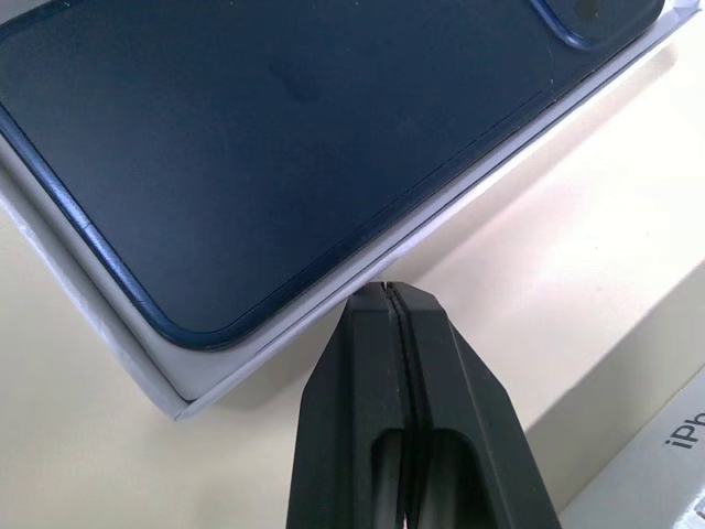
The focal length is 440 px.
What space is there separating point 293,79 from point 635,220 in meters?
0.11

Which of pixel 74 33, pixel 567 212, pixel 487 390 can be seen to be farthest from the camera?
pixel 567 212

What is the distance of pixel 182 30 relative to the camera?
0.312 feet

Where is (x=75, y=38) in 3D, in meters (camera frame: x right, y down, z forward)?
(-0.059, -0.049, 0.093)

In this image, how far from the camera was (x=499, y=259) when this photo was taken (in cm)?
12.3

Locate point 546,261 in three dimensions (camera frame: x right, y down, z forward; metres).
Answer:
(0.058, -0.001, 0.126)

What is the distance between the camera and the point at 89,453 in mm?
94

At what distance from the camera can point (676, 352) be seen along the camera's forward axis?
5.12 inches

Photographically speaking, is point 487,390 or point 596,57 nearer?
point 487,390

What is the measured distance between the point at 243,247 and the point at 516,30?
8.5cm

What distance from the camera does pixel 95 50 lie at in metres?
0.09

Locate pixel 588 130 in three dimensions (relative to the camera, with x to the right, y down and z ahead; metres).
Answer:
(0.073, -0.041, 0.131)

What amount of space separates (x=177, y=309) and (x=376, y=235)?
43 millimetres

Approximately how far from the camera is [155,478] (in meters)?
0.10

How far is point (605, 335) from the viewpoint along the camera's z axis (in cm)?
12.6

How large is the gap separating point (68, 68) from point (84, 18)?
12mm

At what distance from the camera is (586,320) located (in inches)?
4.94

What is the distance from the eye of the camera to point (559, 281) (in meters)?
0.13

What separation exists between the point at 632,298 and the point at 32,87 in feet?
0.54

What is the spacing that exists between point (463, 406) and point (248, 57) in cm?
8.3

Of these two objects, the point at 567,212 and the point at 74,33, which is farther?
the point at 567,212

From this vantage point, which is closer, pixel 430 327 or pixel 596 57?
pixel 430 327

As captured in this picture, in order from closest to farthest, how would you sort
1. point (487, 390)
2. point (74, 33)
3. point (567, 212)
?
point (487, 390), point (74, 33), point (567, 212)
